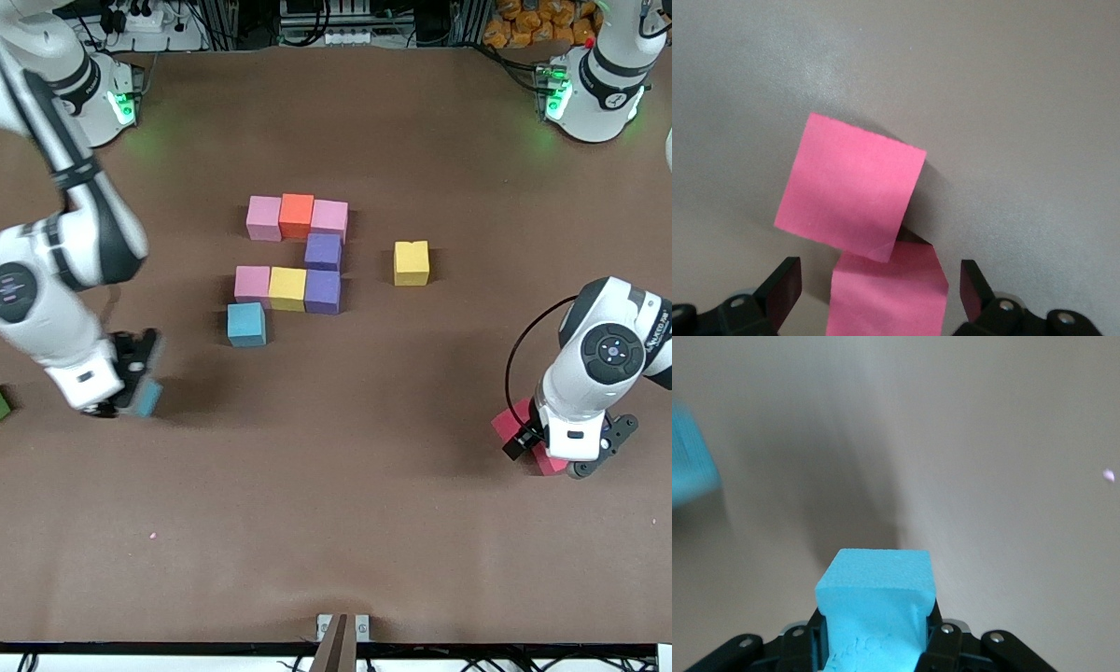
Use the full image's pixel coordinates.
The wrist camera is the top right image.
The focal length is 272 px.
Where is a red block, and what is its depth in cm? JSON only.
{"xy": [890, 297], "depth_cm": 13.5}
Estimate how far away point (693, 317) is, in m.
0.099
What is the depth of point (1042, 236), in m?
0.198
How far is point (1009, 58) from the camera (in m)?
0.188
